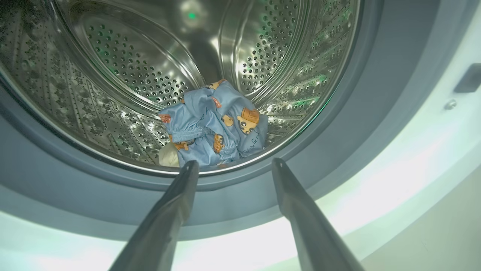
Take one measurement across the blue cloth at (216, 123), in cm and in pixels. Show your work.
Actual size ≈ 14.2 cm
Opposite edges: (173, 142), (255, 108)
Size in pixels = √((255 − 173)² + (142 − 108)²) = 89 px
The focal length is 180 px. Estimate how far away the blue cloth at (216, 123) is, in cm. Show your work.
Distance from the camera = focal length × actual size / size in pixels = 180 × 14.2 / 89 = 28.7 cm
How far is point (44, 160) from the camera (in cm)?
14.4
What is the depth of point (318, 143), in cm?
19.1
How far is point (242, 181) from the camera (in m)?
0.228
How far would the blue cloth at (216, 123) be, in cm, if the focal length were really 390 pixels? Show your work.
Distance from the camera = focal length × actual size / size in pixels = 390 × 14.2 / 89 = 62.2 cm
